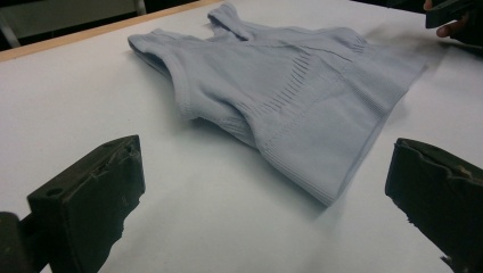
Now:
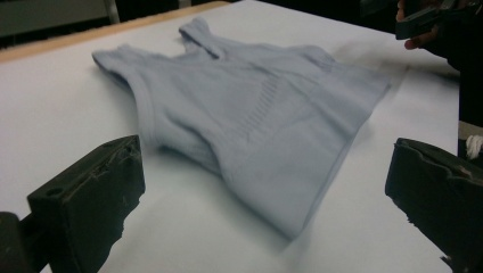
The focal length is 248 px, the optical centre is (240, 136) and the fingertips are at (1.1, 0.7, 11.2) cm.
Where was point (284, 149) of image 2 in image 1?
[316, 123]
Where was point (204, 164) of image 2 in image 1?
[237, 135]
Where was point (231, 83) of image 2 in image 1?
[262, 61]
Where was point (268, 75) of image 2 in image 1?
[299, 53]
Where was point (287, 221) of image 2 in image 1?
[321, 190]
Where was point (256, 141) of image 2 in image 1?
[289, 114]
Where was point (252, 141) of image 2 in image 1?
[285, 114]
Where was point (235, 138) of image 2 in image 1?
[268, 110]
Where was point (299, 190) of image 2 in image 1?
[333, 162]
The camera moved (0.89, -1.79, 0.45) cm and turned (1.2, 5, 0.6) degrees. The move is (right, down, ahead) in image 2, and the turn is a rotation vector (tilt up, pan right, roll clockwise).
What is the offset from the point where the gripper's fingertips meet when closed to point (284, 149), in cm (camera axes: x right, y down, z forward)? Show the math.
In image 1: (316, 123)
Lens distortion: small
Without the rotation = (316, 123) rotated by (-1.2, -5, -0.6) degrees = (293, 128)
Disparity in y = 128 - 149 = -21 px
Pixels from centre = 128 - 136 = -8 px
Depth = (focal length * move down - pixels from centre * move ahead) / disparity = (248 * (-1.79) - (-8) * 0.45) / (-21) = (-443.92 - (-3.6)) / (-21) = -440.32 / (-21) = 21.0 cm
Right of the camera = (x - centre x) * depth / focal length = (284 - 240) * 21.0 / 248 = 3.7 cm
Down from the camera = (y - centre y) * depth / focal length = (149 - 136) * 21.0 / 248 = 1.1 cm
From the fingertips = (right, down, depth) - fingertips = (3.7, 1.1, 21.0) - (1.1, 0.7, 11.2) = (2.6, 0.4, 9.8) cm
Between the fingers? no
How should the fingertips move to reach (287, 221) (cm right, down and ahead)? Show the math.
In image 1: (321, 190)
Lens distortion: small
Without the rotation = (321, 190) rotated by (-1.2, -5, -0.6) degrees = (299, 193)
Disparity in y = 193 - 221 = -28 px
Pixels from centre = 193 - 136 = 57 px
Depth = (focal length * move down - pixels from centre * move ahead) / disparity = (248 * (-1.79) - 57 * 0.45) / (-28) = (-443.92 - 25.65) / (-28) = -469.57 / (-28) = 16.8 cm
Right of the camera = (x - centre x) * depth / focal length = (287 - 240) * 16.8 / 248 = 3.2 cm
Down from the camera = (y - centre y) * depth / focal length = (221 - 136) * 16.8 / 248 = 5.8 cm
From the fingertips = (right, down, depth) - fingertips = (3.2, 5.8, 16.8) - (1.1, 0.7, 11.2) = (2.1, 5.1, 5.6) cm
Between the fingers? no
